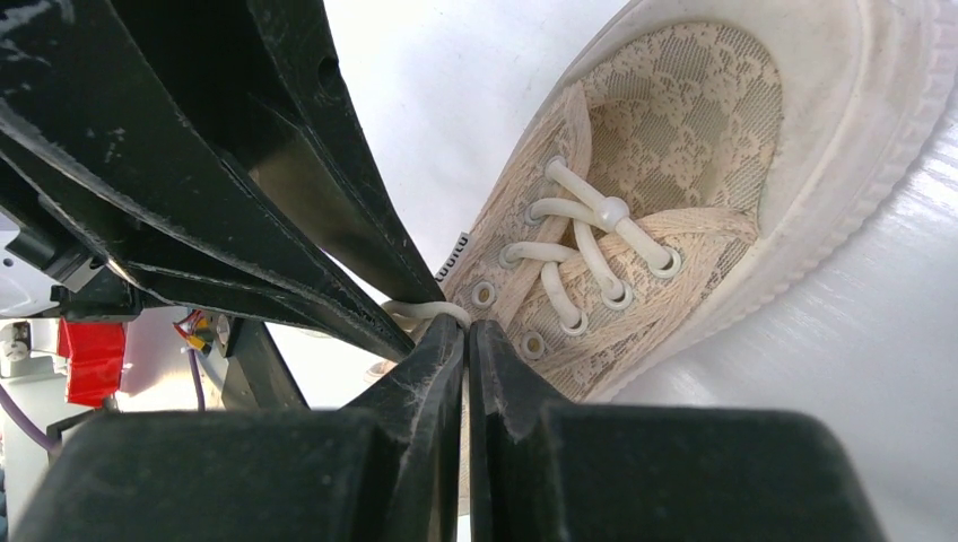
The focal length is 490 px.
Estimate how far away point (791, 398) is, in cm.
15.4
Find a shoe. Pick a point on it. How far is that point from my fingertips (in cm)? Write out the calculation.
Where the fingertips would meet: pixel (466, 328), depth ≈ 14.9 cm
Shoe: pixel (730, 129), depth ≈ 12.4 cm
Ahead = object depth - fingertip depth = 12.4 - 14.9 = -2.5 cm
Right of the fingertips ≈ 6.8 cm
Down from the fingertips ≈ -5.4 cm
Distance = √(ahead² + right² + down²) = √((-2.5)² + 6.8² + (-5.4)²) = 9.0 cm
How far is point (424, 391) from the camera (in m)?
0.09
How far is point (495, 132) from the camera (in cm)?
24.0
